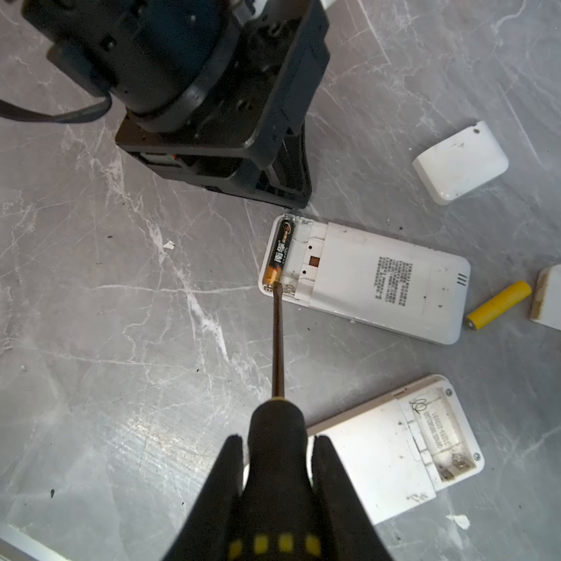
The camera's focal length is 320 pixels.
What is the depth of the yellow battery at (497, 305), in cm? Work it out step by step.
True span: about 4.6 cm
Edge pixels: (467, 326), (528, 284)
Apparent span = sqrt((528 - 467)^2 + (326 - 284)^2) = 74 px
Distance = focal length * true span / apparent span = 320 * 4.6 / 74 = 19.9 cm
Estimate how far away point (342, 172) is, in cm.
22.5
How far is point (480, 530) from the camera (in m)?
0.191
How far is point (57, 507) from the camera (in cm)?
20.4
